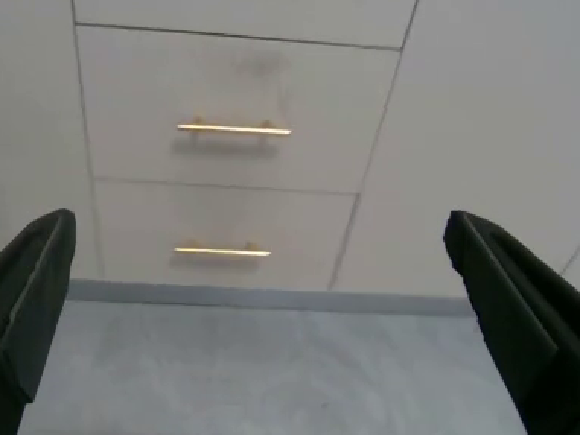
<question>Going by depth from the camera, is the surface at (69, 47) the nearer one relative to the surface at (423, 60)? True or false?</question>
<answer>True.</answer>
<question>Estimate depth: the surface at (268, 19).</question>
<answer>64.1 centimetres.</answer>
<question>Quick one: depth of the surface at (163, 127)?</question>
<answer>71.3 centimetres.</answer>
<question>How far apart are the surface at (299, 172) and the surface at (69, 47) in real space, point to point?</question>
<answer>38.5 centimetres.</answer>
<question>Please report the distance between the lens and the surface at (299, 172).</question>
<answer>81.0 centimetres.</answer>
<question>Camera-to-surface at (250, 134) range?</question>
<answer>74.7 centimetres.</answer>
